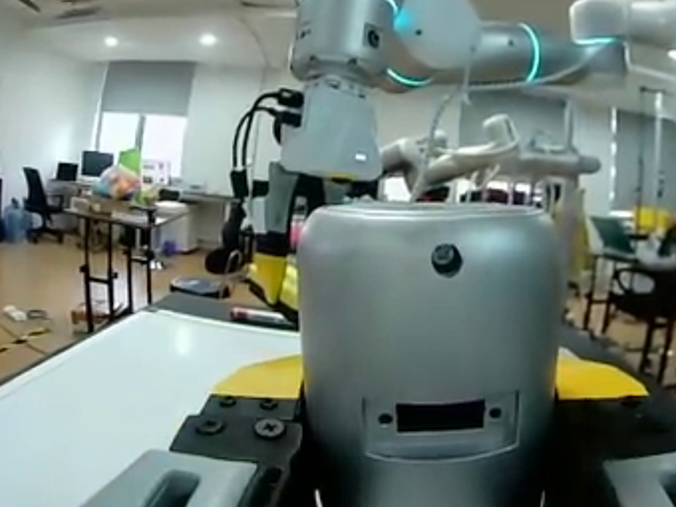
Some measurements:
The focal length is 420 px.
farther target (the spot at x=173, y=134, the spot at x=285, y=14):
spot at x=173, y=134
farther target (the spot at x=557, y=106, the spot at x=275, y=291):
spot at x=557, y=106
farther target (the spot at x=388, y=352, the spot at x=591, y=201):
spot at x=591, y=201
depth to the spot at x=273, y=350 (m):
0.50
